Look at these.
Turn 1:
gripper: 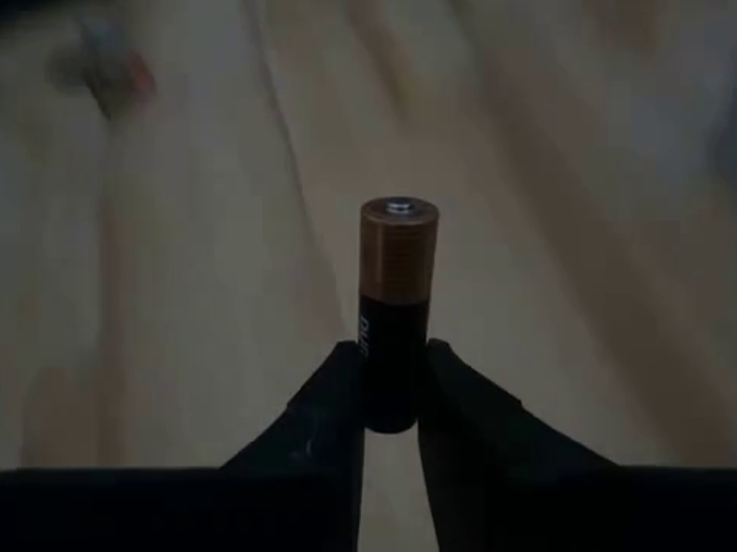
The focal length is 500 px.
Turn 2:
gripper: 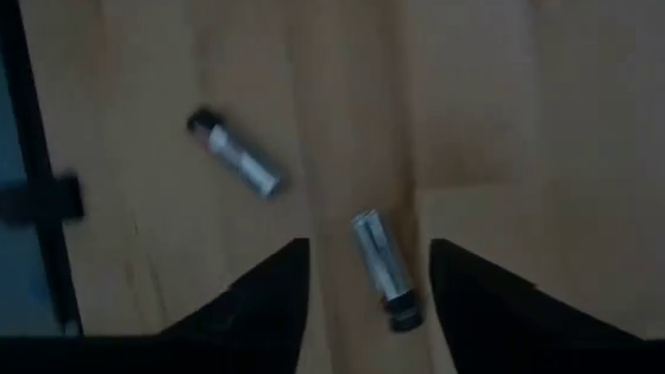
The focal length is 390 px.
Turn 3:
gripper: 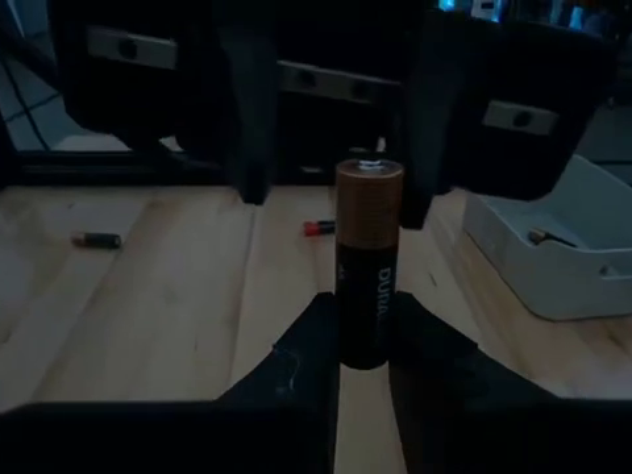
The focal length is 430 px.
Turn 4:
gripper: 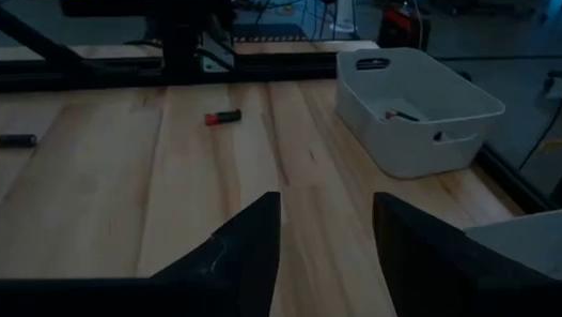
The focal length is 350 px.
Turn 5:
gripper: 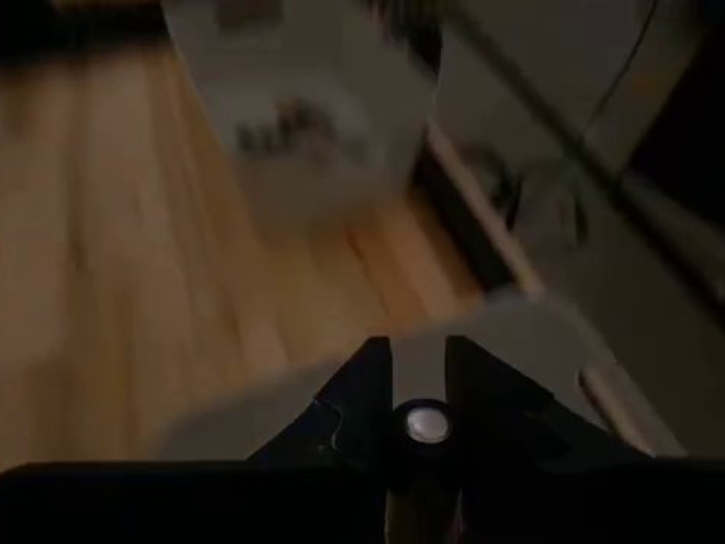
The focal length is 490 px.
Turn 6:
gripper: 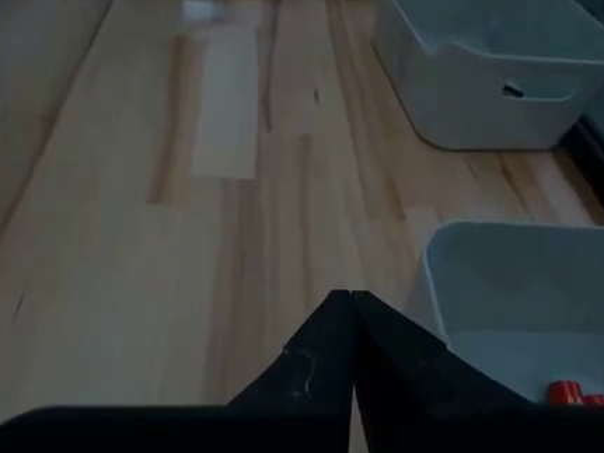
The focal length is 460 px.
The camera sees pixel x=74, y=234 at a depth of 9.8 in.
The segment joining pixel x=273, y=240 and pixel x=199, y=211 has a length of 1.9 in.
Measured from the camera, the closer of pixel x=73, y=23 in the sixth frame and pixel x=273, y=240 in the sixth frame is pixel x=273, y=240 in the sixth frame.
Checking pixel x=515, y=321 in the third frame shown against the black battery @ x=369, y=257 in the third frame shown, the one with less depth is the black battery @ x=369, y=257 in the third frame shown.
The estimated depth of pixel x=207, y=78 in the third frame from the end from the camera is 21.9 in.
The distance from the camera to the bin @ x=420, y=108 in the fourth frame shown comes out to 19.9 in.
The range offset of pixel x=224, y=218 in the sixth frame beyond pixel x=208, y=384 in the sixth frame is 2.6 in.
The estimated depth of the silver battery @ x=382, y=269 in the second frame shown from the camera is 5.7 in.
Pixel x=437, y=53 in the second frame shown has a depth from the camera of 5.4 in.
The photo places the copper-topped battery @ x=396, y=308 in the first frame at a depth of 3.7 in.
